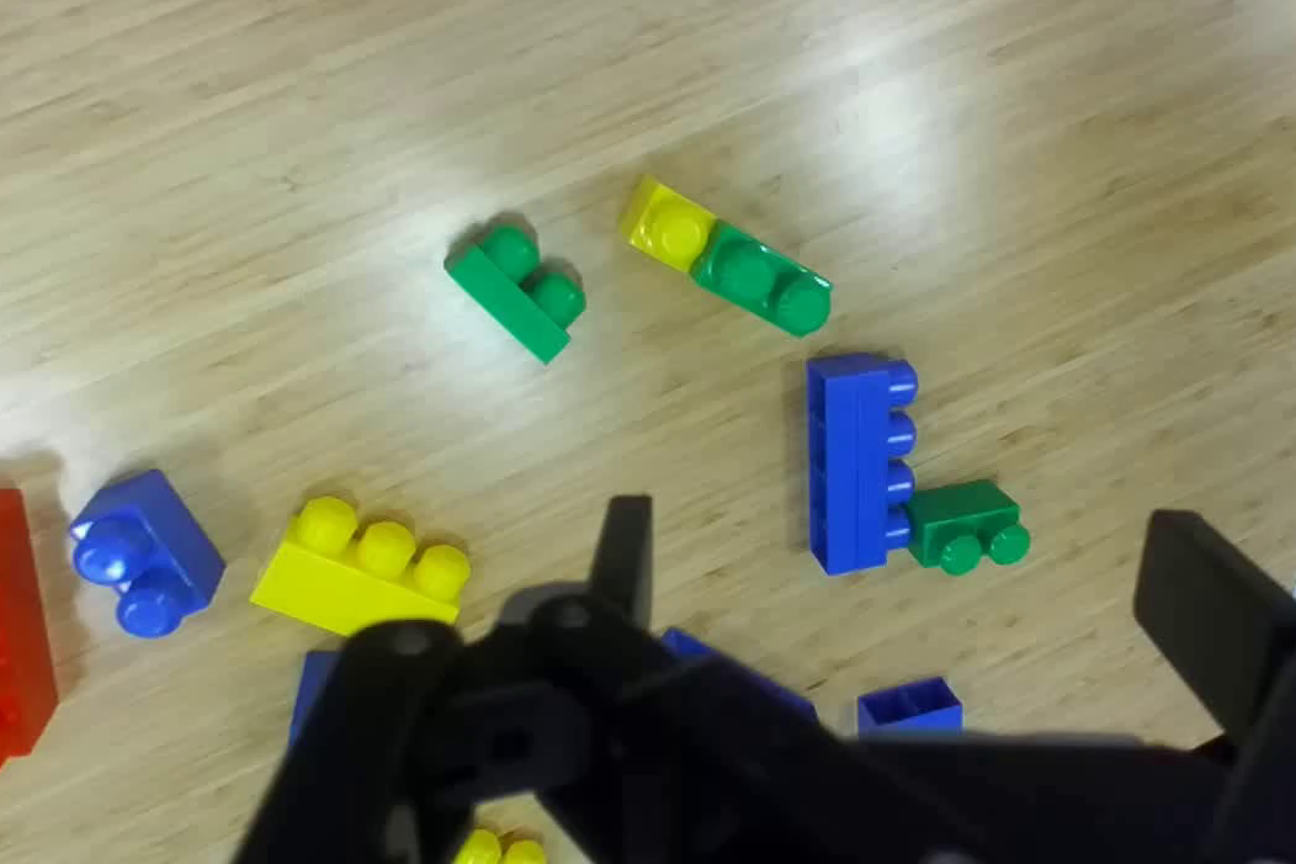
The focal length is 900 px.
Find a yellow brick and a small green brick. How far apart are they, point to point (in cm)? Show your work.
Yellow brick: pixel (338, 582), depth ≈ 46.1 cm
Small green brick: pixel (967, 526), depth ≈ 54.2 cm
Offset in the image plane ≈ 34.2 cm
Depth offset = 54.2 - 46.1 = 8.1 cm
Straight-line distance = √(offset in the image plane² + depth offset²) = √(34.2² + 8.1²) = 35.1 cm
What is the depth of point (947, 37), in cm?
46.5
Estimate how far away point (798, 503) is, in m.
0.560
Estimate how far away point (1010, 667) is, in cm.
66.3
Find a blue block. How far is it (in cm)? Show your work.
Position in the image: (145, 554)
Edges: (99, 492), (185, 615)
Span in the image = √((185 - 99)² + (615 - 492)²) = 150 px
Physical span ≈ 7.0 cm
Depth = focal length × physical span / span in the image = 900 × 7.0 / 150 = 42.0 cm
